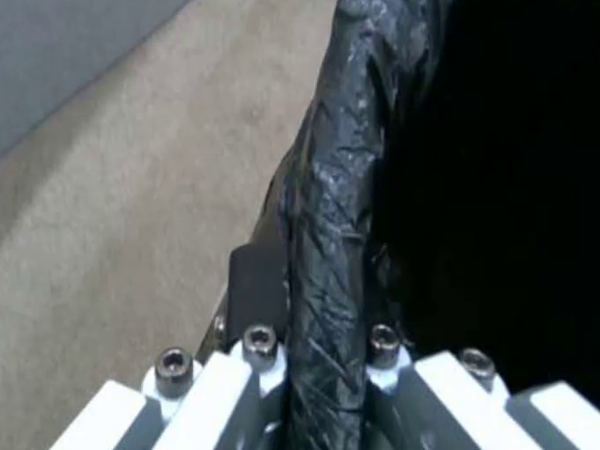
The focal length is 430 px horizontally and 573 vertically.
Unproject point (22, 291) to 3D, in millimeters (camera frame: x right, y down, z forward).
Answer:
(-314, 57, 452)

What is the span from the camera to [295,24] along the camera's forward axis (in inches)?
29.87

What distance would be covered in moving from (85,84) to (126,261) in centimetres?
23.4

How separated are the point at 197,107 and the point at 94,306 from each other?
10.73 inches

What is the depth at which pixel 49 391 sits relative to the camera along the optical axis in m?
0.413

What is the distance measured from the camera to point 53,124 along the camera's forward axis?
1.848ft

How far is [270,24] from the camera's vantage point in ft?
2.450

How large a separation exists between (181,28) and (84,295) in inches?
15.27

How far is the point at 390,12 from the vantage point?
109 mm

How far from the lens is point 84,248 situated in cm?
49.4

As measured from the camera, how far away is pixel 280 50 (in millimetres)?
721

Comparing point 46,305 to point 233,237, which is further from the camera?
point 233,237

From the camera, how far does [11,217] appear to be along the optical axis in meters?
0.490

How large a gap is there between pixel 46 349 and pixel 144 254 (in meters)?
0.134

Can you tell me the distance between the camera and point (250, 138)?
623mm

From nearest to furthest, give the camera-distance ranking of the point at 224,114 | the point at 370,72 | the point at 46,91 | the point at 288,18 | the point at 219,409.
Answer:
1. the point at 219,409
2. the point at 370,72
3. the point at 46,91
4. the point at 224,114
5. the point at 288,18

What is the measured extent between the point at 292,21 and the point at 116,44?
30.3 centimetres

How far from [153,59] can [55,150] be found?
19.1 centimetres

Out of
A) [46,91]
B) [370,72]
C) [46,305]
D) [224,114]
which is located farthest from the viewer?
[224,114]

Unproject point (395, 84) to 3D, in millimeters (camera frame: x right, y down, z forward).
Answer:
(23, -26, 108)

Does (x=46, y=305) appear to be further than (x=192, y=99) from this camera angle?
No

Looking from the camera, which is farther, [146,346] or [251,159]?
[251,159]

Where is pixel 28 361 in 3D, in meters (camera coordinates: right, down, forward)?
(-0.286, 0.108, 0.421)
